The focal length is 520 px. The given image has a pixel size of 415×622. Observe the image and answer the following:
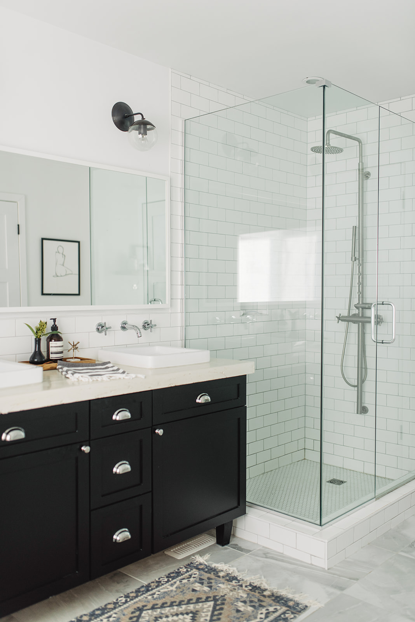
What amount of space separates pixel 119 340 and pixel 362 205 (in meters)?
1.59

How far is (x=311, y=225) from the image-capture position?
2709 millimetres

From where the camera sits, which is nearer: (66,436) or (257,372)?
(66,436)

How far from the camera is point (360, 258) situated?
2934 mm

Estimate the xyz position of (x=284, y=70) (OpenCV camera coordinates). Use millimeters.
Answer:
(498, -1562, 3379)

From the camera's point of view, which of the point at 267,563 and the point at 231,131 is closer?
the point at 267,563

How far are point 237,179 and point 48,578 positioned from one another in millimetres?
2272

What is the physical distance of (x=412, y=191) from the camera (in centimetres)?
338

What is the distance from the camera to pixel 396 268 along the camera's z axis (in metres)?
3.27

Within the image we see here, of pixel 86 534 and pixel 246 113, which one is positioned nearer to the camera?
pixel 86 534

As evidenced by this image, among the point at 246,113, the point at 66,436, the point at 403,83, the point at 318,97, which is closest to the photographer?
the point at 66,436

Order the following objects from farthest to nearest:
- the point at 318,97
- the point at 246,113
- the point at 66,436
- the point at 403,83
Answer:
the point at 403,83 > the point at 246,113 > the point at 318,97 > the point at 66,436

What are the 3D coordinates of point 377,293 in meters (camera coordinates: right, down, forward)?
(1.01, -0.10, 3.09)

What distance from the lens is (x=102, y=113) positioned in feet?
9.67

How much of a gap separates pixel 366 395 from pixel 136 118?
2126 mm

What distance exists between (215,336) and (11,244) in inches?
52.6

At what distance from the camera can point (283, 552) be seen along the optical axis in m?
2.75

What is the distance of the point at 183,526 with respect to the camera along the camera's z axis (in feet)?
8.39

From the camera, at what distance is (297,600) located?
2.30m

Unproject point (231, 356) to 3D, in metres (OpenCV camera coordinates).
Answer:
(0.15, 0.28, 3.20)

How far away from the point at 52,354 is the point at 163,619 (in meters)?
1.29

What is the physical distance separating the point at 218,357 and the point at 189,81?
1815mm

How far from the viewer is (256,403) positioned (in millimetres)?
3086
